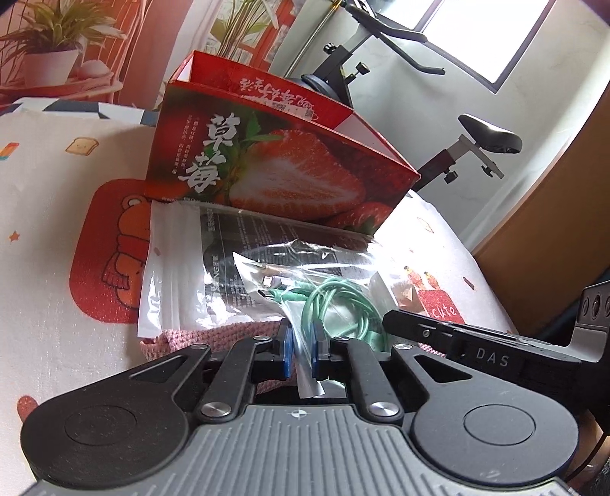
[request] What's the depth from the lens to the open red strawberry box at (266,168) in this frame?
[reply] 27.6 cm
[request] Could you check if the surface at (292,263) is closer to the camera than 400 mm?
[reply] Yes
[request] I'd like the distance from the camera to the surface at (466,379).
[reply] 6.9 cm
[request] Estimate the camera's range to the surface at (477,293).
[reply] 49.8 cm
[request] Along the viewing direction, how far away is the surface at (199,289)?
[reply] 20.9 cm
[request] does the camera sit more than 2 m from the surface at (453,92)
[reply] No
